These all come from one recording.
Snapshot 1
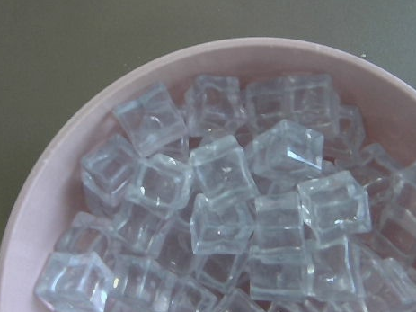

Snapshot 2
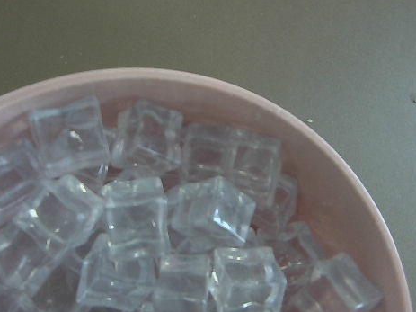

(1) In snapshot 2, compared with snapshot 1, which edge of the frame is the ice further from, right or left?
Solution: right
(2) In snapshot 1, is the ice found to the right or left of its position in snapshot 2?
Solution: right
